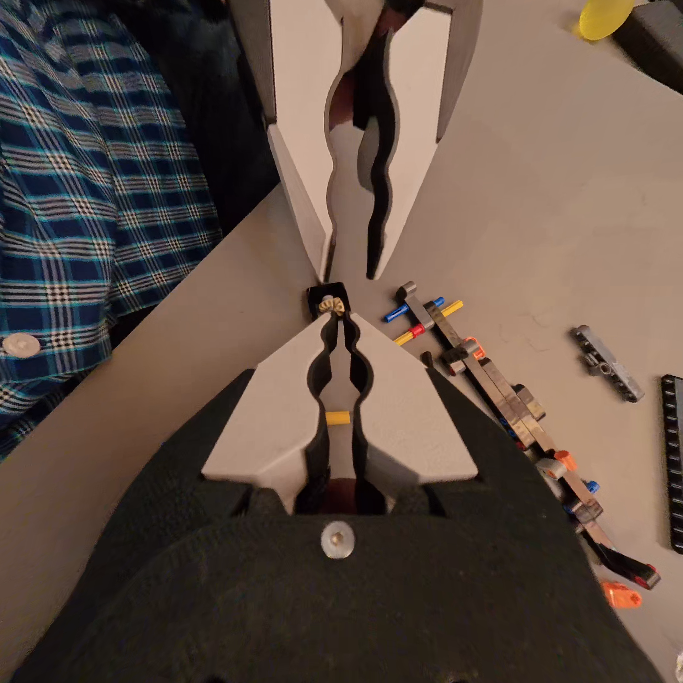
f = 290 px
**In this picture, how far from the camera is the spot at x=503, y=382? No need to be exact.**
17 centimetres

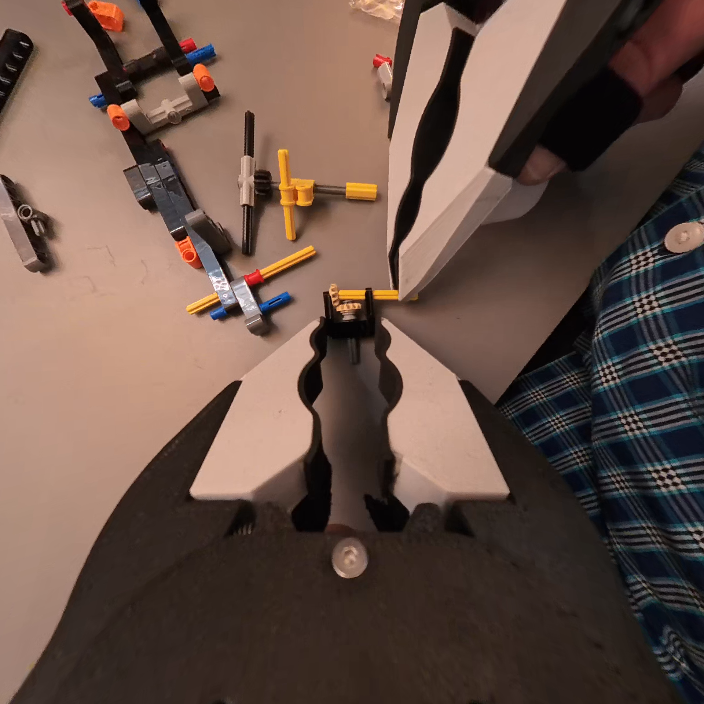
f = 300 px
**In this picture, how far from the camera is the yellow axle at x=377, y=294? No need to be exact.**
15 centimetres

